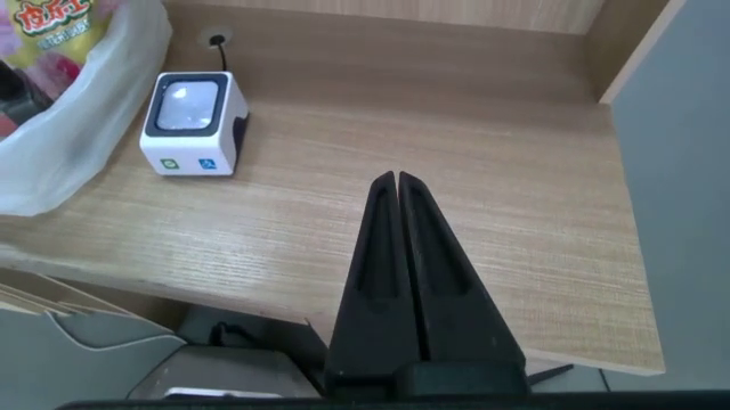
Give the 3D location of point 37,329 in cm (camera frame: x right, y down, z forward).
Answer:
(-91.0, 35.1, 103.1)

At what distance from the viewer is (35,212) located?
0.41 metres

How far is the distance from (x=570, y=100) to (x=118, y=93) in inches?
23.35

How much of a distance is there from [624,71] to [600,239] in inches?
8.57

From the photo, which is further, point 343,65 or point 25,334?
point 25,334

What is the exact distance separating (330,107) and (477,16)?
0.899 ft

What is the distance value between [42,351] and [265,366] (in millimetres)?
659

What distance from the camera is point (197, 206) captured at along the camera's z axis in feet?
1.38

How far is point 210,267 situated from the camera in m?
0.39

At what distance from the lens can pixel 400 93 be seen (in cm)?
50.8

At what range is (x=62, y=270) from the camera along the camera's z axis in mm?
404

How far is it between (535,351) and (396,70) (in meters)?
0.40

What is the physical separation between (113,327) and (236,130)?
902mm

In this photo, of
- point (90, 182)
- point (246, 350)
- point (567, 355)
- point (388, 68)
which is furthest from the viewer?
point (246, 350)

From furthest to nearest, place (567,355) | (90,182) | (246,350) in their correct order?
(246,350), (90,182), (567,355)

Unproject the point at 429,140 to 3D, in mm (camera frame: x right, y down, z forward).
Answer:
(84, -80, 468)

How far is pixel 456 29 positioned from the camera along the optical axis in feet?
1.88

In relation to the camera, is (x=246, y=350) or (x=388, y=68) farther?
(x=246, y=350)

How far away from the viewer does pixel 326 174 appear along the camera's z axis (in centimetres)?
44.3

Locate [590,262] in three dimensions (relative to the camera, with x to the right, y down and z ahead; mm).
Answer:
(244, 63, 396)

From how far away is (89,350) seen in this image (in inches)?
39.54

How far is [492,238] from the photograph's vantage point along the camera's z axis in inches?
16.02

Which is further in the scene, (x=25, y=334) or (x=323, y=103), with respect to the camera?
(x=25, y=334)
